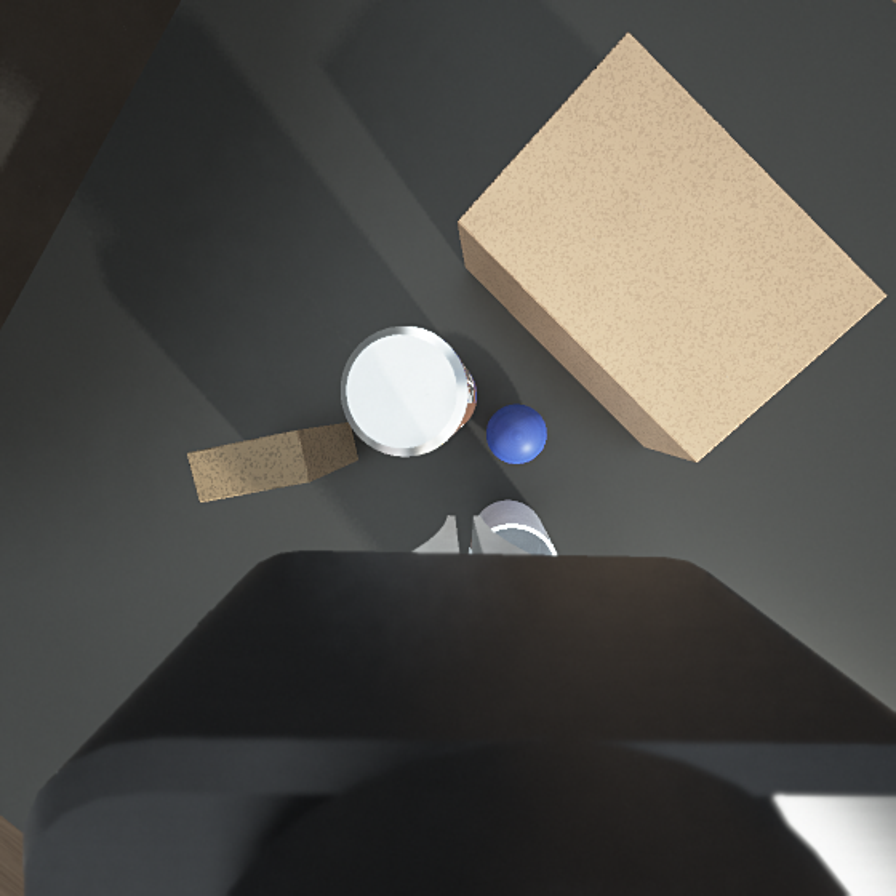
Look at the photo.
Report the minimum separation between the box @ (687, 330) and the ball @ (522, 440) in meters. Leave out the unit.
0.036
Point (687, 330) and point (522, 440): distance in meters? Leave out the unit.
0.104
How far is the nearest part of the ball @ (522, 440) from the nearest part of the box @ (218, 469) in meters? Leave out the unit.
0.097
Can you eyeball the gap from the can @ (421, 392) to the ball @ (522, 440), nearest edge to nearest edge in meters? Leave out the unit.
0.012
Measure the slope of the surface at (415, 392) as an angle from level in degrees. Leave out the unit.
0
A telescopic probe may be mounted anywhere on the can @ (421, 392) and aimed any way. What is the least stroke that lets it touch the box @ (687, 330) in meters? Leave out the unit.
0.048
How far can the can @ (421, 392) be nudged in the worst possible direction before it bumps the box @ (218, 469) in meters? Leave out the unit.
0.043
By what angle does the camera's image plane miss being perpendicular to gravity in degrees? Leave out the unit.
9
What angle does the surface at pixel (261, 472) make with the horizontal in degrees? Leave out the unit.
0
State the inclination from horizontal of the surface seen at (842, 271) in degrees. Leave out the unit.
0
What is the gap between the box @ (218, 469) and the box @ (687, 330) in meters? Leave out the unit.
0.136
